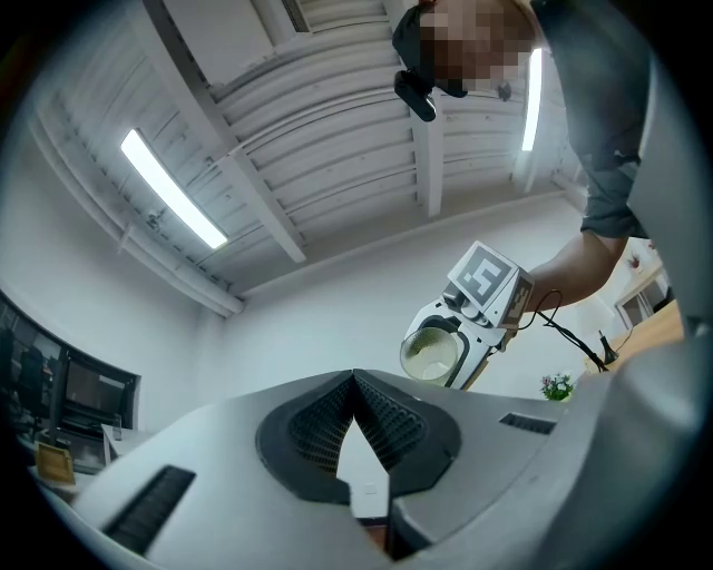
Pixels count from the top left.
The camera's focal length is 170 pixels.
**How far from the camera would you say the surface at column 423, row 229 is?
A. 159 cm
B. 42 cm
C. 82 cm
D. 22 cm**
A

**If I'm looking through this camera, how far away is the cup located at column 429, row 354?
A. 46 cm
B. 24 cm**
B

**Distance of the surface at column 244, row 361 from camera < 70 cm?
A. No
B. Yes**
A

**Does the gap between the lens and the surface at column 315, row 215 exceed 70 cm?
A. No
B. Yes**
B

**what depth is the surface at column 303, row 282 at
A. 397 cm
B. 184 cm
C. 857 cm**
B

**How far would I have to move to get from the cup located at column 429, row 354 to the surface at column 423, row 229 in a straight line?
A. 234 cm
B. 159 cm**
B

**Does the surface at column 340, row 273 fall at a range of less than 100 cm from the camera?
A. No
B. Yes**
A

